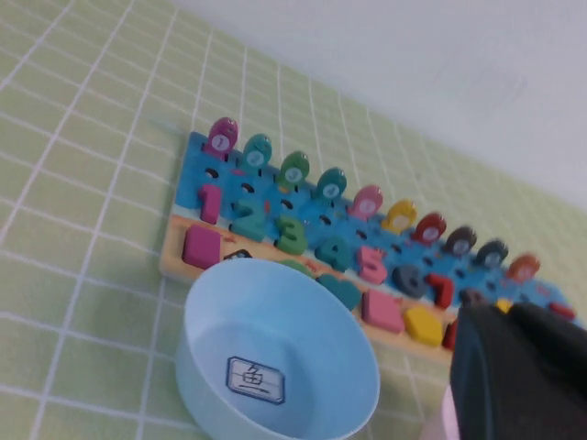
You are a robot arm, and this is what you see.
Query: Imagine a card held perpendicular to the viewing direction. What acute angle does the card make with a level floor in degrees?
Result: 57
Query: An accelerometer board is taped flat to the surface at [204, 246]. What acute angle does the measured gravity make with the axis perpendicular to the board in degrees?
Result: 1
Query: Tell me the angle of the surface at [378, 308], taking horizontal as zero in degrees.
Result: 0
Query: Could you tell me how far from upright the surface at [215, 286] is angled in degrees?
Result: 16
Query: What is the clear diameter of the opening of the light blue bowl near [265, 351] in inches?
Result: 4.4
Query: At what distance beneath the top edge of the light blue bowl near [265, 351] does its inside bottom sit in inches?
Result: 1.7
